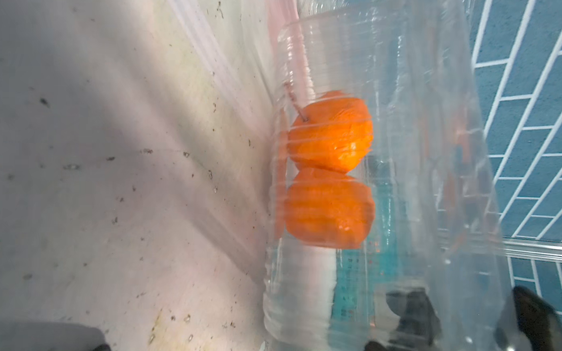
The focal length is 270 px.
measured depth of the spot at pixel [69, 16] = 74 millimeters
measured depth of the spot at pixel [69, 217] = 72 millimeters
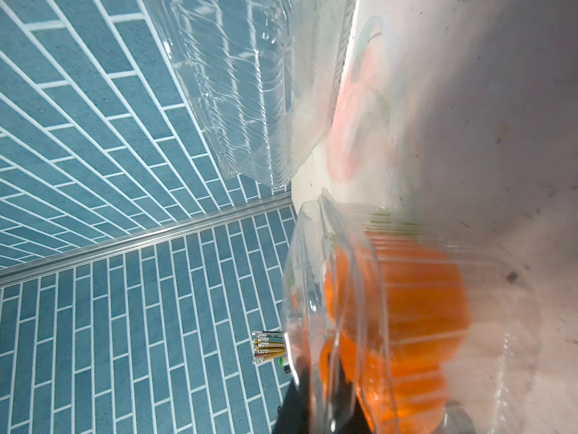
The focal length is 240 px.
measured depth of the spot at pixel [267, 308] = 682 millimeters
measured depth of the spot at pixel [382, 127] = 177 millimeters
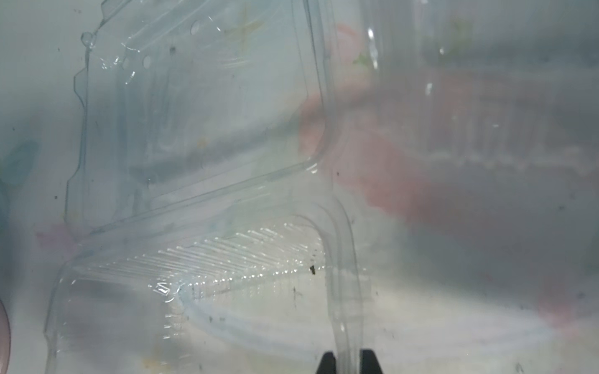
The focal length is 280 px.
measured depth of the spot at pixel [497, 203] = 120 millimeters
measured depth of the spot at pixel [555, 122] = 114 millimeters
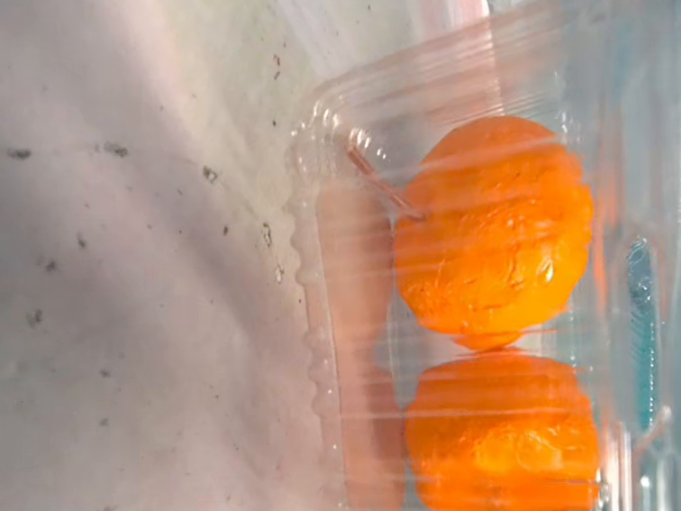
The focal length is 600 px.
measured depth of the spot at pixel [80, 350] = 92 millimeters
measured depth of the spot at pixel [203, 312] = 116 millimeters
